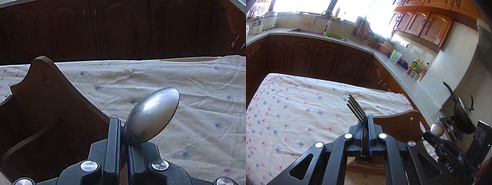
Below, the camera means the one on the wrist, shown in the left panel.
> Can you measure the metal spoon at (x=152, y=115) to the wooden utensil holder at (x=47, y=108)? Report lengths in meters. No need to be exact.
0.10 meters
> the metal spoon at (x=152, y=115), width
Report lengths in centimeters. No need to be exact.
2 centimeters
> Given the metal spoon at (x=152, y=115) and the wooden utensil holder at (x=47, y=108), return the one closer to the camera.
the metal spoon
